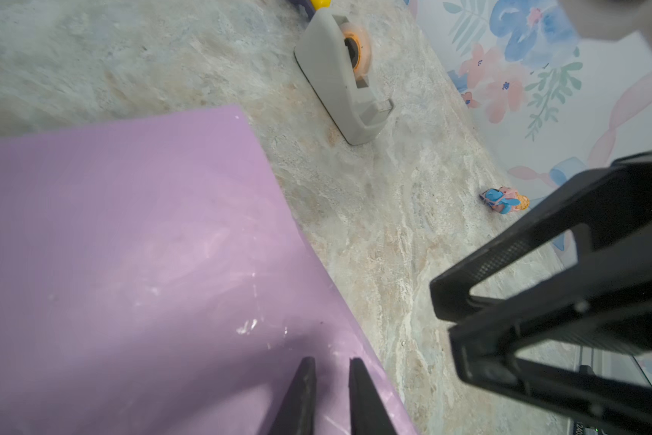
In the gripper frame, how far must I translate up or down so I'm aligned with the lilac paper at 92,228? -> up 5.5cm
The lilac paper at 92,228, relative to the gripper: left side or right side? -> left
